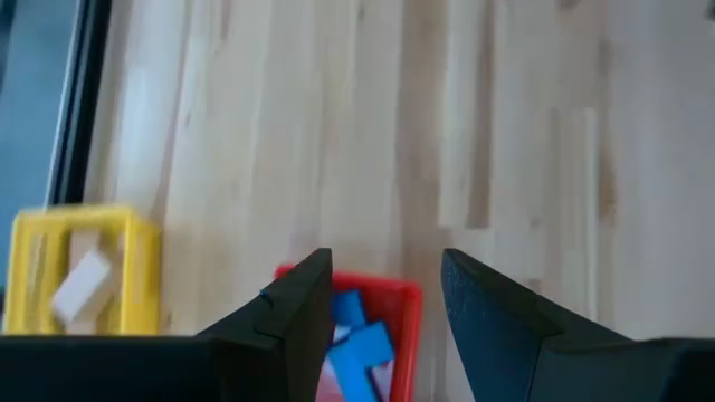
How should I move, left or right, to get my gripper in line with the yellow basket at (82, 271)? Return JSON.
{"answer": "left"}
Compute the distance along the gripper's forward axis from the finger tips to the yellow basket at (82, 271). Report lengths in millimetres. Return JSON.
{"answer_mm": 178}
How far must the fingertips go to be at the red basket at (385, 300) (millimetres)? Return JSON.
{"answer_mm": 222}
